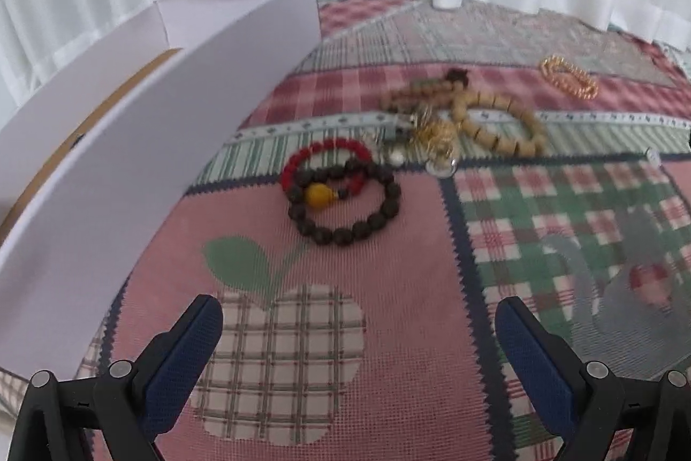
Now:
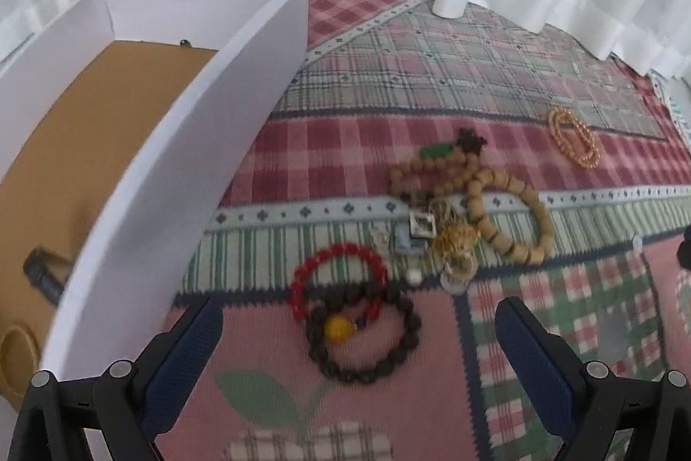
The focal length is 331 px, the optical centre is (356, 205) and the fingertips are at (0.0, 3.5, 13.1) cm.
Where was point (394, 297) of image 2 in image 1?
[375, 172]
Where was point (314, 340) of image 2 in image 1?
[294, 201]
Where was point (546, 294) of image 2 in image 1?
[546, 184]
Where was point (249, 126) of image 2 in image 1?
[267, 75]
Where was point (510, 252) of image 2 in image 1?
[497, 144]
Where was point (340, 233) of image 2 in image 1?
[334, 134]
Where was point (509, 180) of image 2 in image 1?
[495, 97]
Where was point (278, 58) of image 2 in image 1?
[290, 29]
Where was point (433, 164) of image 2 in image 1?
[420, 89]
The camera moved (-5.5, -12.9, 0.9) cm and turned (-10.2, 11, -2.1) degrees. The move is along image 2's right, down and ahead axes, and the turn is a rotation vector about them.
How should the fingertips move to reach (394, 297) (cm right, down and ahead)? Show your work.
Same point in image 1: (375, 172)
Lens distortion: small
With the camera's turn undone = (375, 172) rotated by (10.2, -11, 2.1) degrees = (313, 110)
Shift in y = 110 - 297 = -187 px
Pixels from centre = 110 - 205 = -95 px
Depth = (focal length × move down - pixels from centre × move ahead) / shift = (331 × (-12.9) - (-95) × 0.9) / (-187) = (-4269.9 - (-85.5)) / (-187) = -4184.4 / (-187) = 22.4 cm
Right of the camera ≈ 2.6 cm
Down from the camera ≈ 6.4 cm
Offset = (right, down, depth) - fingertips = (2.6, 6.4, 22.4) - (0.0, 3.5, 13.1) = (2.6, 2.9, 9.3) cm
Between the fingers? no
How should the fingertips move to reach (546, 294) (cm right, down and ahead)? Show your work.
Same point in image 1: (546, 184)
Lens distortion: too large to triangulate
Depth by eye ≈ 23.7 cm
Right of the camera ≈ 15.9 cm
Down from the camera ≈ 7.5 cm
Offset = (right, down, depth) - fingertips = (15.9, 7.5, 23.7) - (0.0, 3.5, 13.1) = (15.9, 4.0, 10.6) cm
Between the fingers? no
